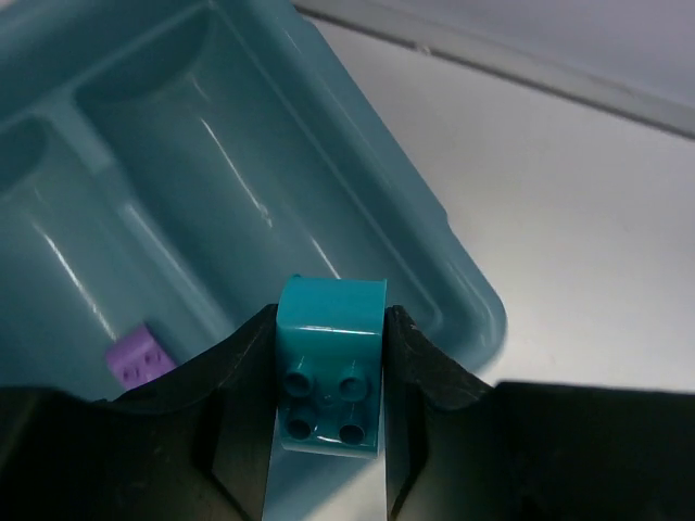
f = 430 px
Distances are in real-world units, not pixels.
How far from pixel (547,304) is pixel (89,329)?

approximately 35.2 cm

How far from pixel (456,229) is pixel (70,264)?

approximately 28.4 cm

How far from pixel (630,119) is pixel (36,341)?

approximately 49.0 cm

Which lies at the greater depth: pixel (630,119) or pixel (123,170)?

pixel (630,119)

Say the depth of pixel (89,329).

approximately 28.5 cm

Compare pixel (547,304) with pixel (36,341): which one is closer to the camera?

pixel (36,341)

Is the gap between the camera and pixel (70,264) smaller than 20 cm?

no

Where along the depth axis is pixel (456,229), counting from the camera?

approximately 34.3 cm

